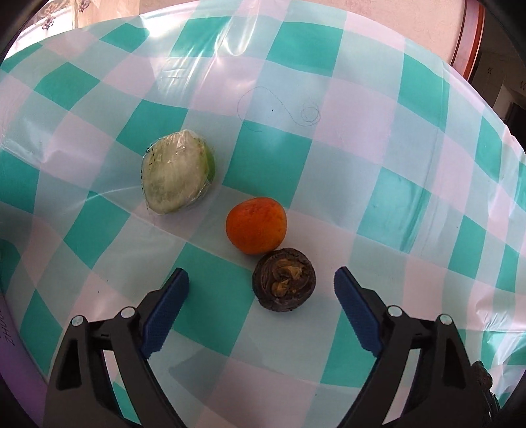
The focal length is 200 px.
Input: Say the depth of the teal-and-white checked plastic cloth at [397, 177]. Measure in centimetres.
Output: The teal-and-white checked plastic cloth at [397, 177] sits about 13.1 centimetres away.
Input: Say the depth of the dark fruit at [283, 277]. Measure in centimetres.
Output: The dark fruit at [283, 277] sits about 10.6 centimetres away.
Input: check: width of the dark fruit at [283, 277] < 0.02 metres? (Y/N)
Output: N
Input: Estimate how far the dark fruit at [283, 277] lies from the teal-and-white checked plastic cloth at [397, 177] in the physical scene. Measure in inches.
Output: 4.5 inches or so.
